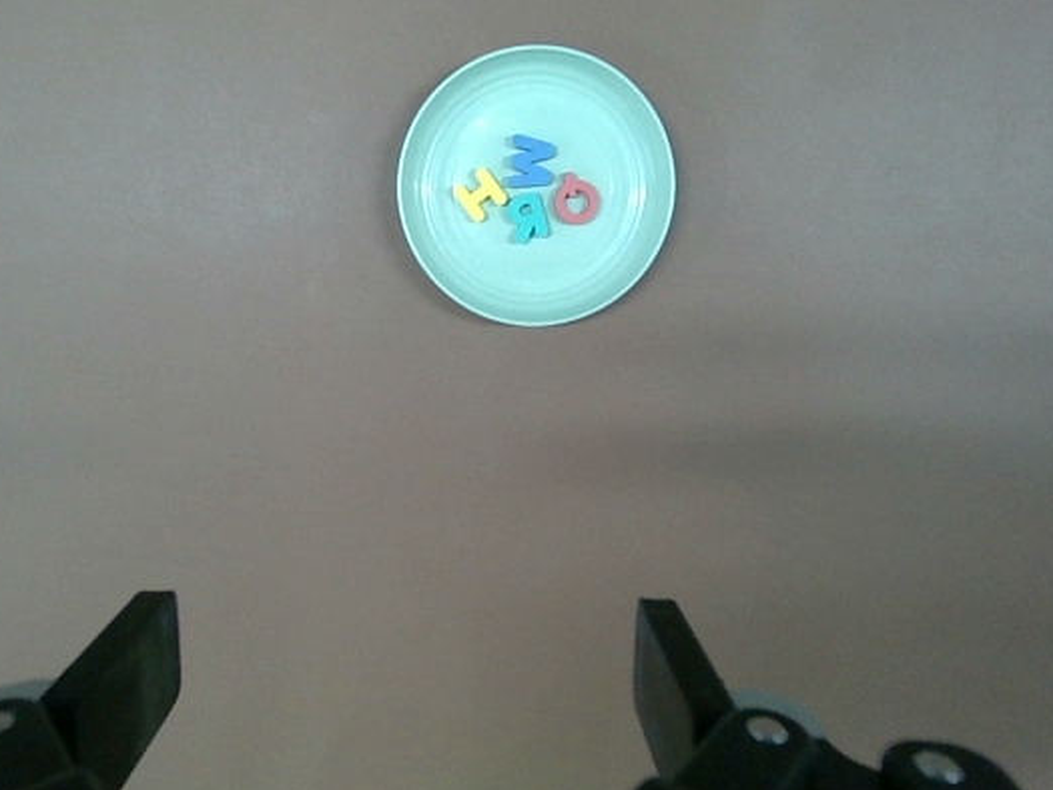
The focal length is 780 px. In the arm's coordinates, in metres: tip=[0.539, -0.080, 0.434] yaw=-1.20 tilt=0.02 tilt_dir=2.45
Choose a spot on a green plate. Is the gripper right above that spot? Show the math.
Green plate: pixel (536, 287)
Where the gripper would land: (457, 366)
Gap right in the image ≈ 0.061 m
Gap up in the image ≈ 0.060 m
Image right, in the arm's axes = (cos(yaw), sin(yaw)) = (cos(-1.20), sin(-1.20)) = (0.362, -0.932)
Image up, in the arm's axes = (-sin(yaw), cos(yaw)) = (0.932, 0.362)
Move = gap right × image right + gap up × image up = 0.061 × (0.362, -0.932) + 0.060 × (0.932, 0.362) = (0.078, -0.035) m
Target = tip + move = (0.539, -0.080) + (0.078, -0.035) = (0.617, -0.115) m
Distance to move = √(0.078² + (-0.035)²) = 0.085 m
Lined up (within 0.02 m)? 0.085 ≥ 0.02, so no
